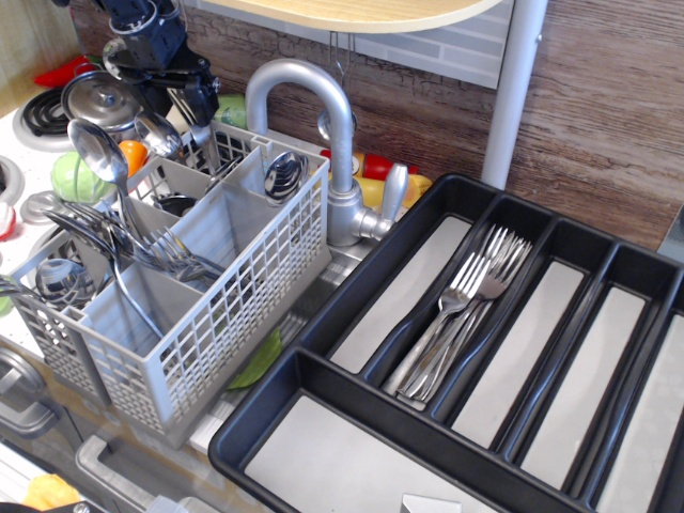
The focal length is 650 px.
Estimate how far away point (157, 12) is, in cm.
51.8
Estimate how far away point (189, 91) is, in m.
0.56
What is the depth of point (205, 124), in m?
0.59
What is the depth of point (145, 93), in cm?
58.8
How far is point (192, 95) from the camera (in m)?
0.56
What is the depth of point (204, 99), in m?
0.57
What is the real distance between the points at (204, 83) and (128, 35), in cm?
7.2
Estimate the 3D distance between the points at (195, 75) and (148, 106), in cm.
6.9
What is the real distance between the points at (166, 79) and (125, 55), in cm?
4.2
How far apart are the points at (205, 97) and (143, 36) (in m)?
0.07
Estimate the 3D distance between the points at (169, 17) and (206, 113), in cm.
8.5
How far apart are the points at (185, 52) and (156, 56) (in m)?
0.03
